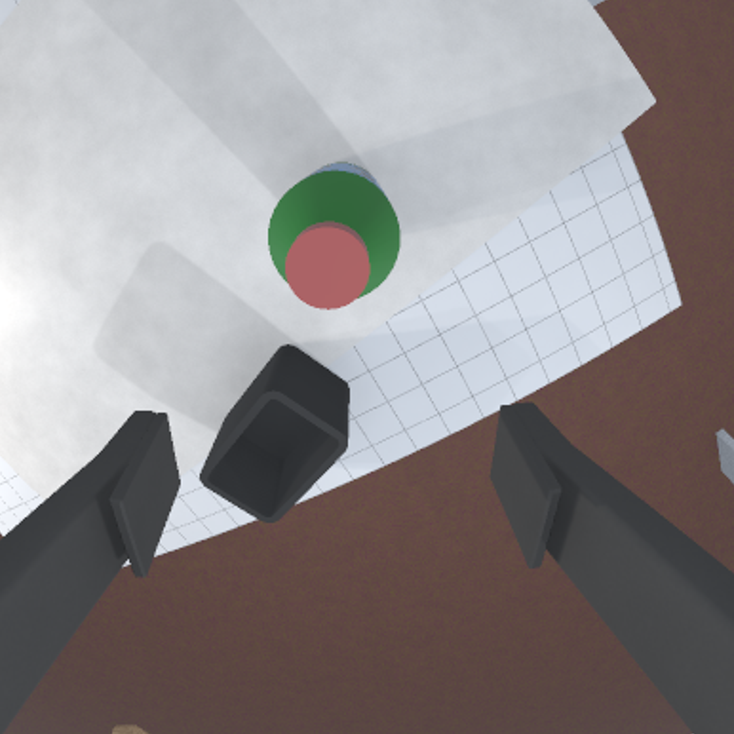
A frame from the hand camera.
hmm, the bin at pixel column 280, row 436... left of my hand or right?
left
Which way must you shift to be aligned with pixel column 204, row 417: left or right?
left
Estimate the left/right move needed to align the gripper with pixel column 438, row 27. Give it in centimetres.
right: 7.7 cm
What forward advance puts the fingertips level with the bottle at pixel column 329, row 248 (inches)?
3.4 in
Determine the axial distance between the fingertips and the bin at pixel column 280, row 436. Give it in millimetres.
277 mm
